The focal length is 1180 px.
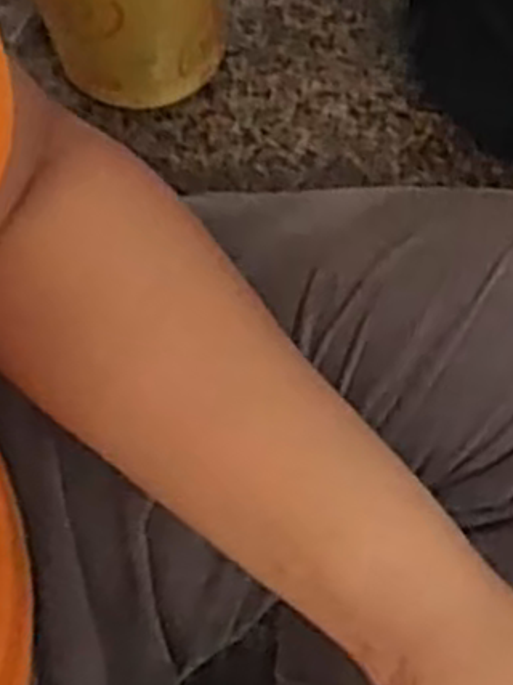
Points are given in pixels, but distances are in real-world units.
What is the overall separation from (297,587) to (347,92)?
0.440 meters

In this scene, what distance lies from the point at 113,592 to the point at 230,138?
341mm

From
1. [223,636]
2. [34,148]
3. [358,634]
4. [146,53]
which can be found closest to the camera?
[358,634]

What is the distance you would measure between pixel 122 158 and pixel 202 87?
1.055ft

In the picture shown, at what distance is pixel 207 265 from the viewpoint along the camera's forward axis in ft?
1.420

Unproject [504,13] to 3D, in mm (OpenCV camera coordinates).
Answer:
(135, -180, 626)

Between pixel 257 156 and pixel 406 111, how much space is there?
101 mm

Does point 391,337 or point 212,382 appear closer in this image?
point 212,382

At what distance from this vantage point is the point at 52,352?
17.11 inches

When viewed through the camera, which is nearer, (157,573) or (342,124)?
(157,573)

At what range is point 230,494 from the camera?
39.9 cm

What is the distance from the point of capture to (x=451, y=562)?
0.359 metres

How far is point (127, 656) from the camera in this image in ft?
1.685

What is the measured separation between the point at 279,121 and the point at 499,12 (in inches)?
7.08

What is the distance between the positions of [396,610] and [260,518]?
0.060 m

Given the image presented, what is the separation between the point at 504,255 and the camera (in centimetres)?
52.1

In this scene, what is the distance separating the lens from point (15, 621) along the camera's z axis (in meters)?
0.439

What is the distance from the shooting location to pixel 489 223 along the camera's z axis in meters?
0.539

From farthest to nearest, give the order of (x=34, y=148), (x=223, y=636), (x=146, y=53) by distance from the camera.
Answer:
(x=146, y=53), (x=223, y=636), (x=34, y=148)

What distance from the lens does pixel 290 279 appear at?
0.528 meters

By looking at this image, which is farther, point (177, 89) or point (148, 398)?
point (177, 89)

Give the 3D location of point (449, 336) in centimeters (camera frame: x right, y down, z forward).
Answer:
(8.5, -0.3, 51.1)

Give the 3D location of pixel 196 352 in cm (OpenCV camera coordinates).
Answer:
(-2.0, 0.3, 40.4)
